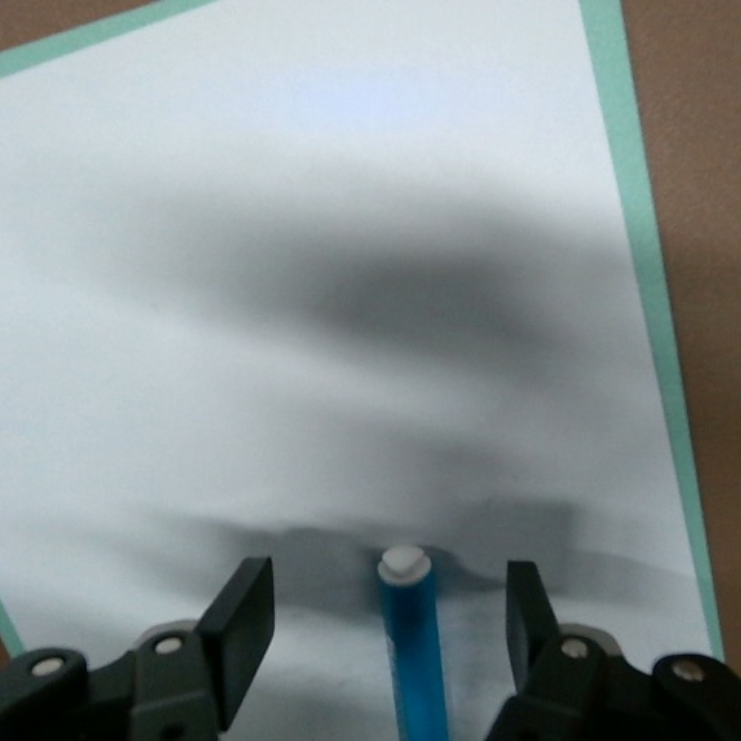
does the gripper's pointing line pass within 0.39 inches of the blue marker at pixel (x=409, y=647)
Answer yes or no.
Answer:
No.
